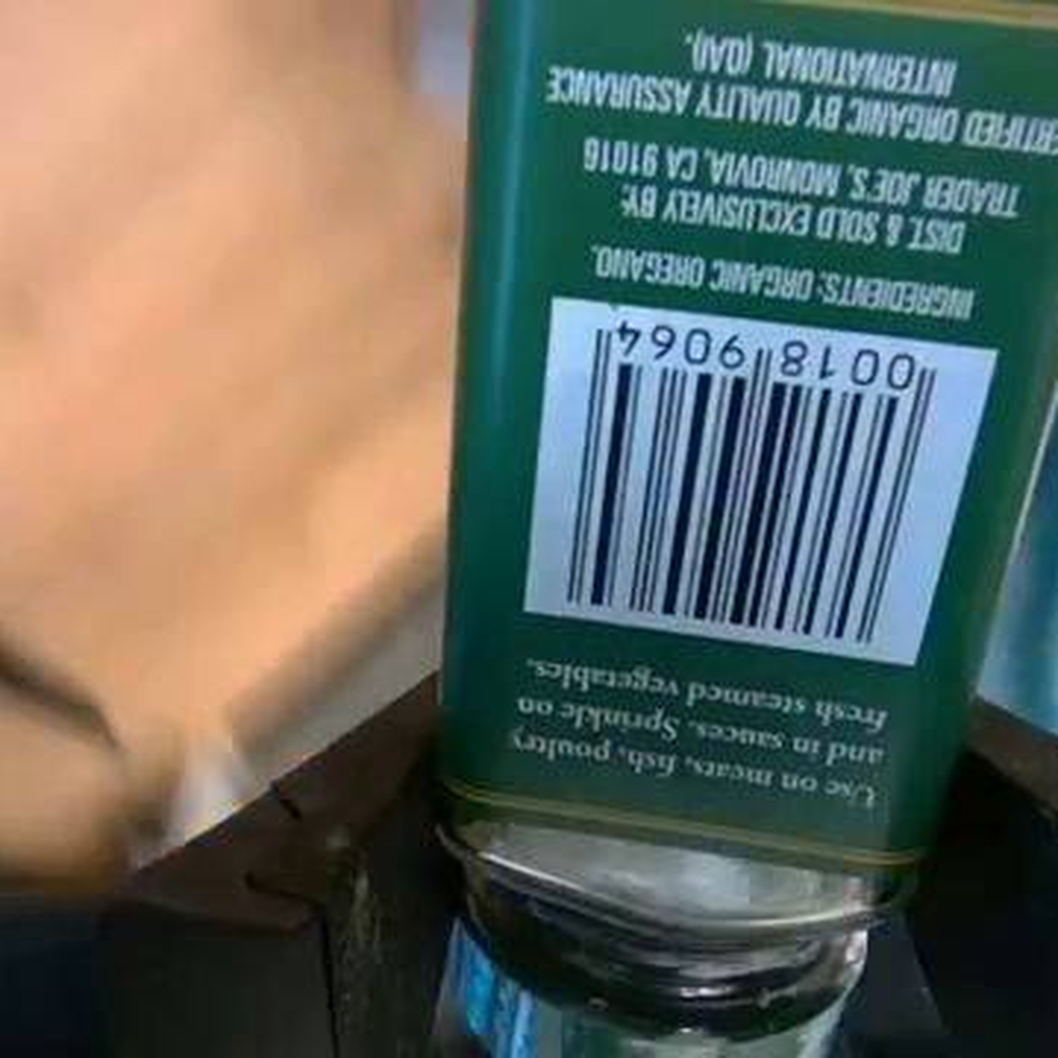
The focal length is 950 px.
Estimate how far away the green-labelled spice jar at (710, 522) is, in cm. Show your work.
Actual span ≈ 4.1 cm
Endpoints: (452, 509), (1013, 538)
Apparent span = sqrt((1013 - 452)^2 + (538 - 509)^2) = 562 px
Distance from the camera = focal length * actual span / apparent span = 950 * 4.1 / 562 = 6.9 cm
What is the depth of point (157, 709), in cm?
48.1
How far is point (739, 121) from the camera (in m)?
0.060
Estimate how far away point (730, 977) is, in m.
0.080
